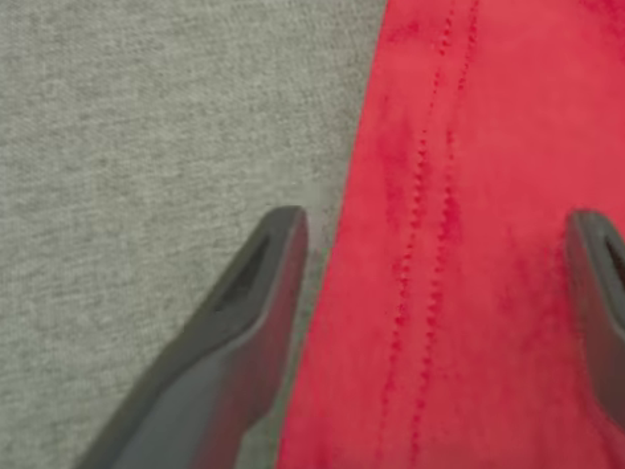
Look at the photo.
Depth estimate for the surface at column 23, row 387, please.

11 centimeters

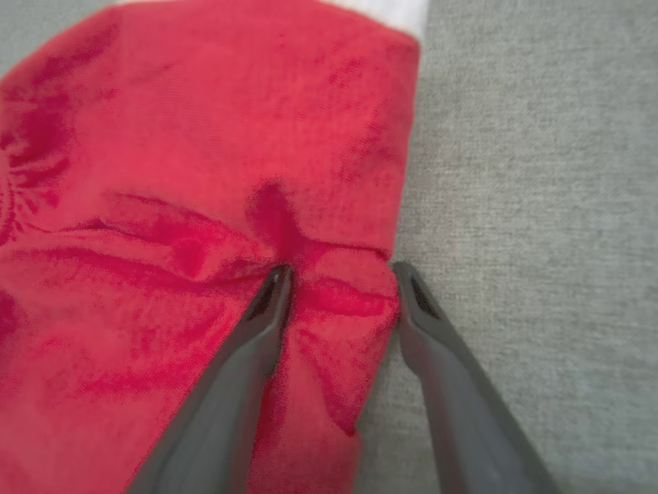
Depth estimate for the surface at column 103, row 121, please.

12 centimeters

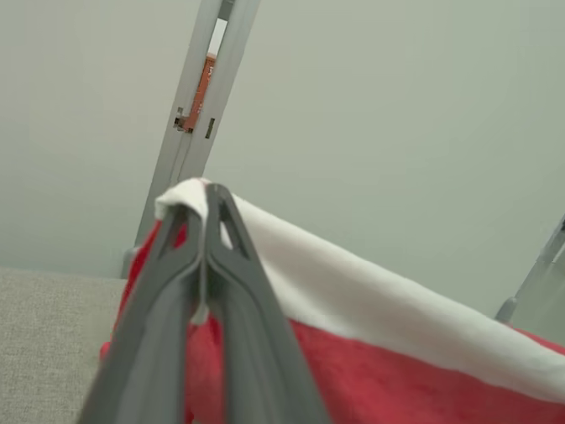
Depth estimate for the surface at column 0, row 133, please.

53 centimeters

